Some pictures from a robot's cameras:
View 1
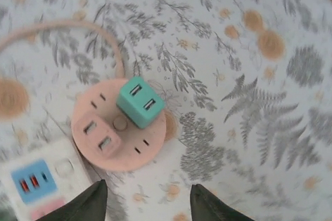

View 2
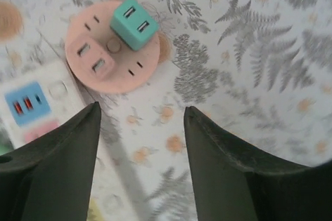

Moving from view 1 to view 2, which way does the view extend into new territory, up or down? down
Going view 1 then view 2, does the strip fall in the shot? no
